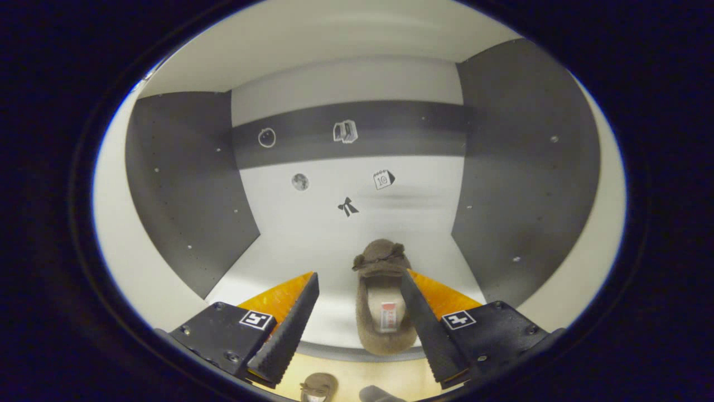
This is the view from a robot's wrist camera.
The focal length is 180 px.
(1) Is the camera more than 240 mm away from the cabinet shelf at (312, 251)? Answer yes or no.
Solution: yes
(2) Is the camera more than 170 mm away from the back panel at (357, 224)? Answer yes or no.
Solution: yes
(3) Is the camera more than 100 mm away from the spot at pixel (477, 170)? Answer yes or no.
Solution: yes
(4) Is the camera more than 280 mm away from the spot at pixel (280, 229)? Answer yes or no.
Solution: yes
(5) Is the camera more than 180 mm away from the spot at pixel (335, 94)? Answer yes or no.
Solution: yes
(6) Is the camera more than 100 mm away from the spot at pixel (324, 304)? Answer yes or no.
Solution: yes
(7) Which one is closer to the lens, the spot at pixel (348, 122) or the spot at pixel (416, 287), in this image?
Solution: spot at pixel (416, 287)
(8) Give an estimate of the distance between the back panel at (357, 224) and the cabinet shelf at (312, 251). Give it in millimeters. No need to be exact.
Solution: 122
